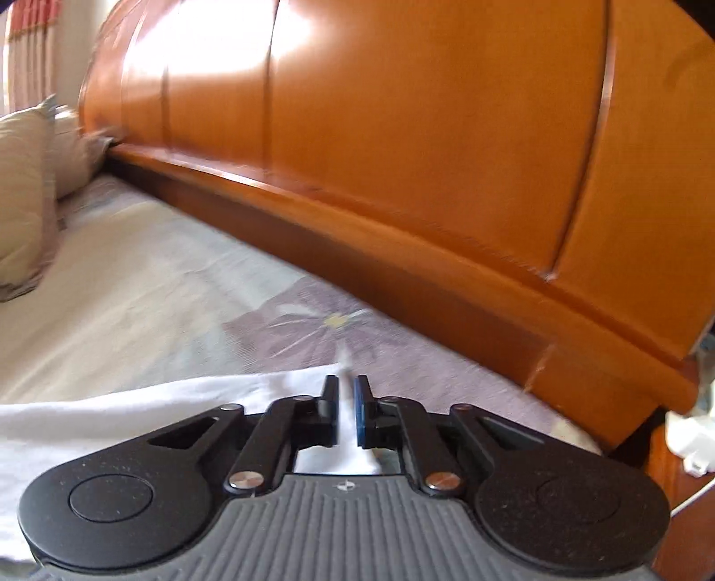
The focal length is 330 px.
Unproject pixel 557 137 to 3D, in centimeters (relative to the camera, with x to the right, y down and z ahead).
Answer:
(11.0, -8.8, 13.0)

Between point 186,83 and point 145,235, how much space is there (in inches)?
8.13

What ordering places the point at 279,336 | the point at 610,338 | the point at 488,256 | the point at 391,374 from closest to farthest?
1. the point at 610,338
2. the point at 488,256
3. the point at 391,374
4. the point at 279,336

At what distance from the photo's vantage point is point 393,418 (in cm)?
9.4

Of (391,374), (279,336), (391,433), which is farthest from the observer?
(279,336)

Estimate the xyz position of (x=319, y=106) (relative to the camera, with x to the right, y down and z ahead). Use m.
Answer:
(-0.020, -0.152, 0.220)

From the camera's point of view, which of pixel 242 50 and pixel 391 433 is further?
pixel 242 50

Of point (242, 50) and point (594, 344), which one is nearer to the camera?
point (594, 344)

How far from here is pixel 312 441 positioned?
3.74 inches

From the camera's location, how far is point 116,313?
0.786 feet

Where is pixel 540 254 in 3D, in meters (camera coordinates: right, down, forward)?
(0.110, -0.029, 0.164)

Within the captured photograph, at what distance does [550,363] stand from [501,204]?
4.11 inches

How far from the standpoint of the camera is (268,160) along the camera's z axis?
283 mm

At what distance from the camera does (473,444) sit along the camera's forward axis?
69mm

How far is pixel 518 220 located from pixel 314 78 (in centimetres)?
18.1

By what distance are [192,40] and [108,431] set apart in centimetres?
43.3

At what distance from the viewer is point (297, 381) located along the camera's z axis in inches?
7.55

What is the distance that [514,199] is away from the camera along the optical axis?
6.37 inches

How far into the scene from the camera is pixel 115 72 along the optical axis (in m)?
0.501

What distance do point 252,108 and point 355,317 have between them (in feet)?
0.719

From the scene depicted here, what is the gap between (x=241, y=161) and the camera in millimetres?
310

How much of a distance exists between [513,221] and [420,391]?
0.115 meters

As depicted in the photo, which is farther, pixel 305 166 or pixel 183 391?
pixel 305 166
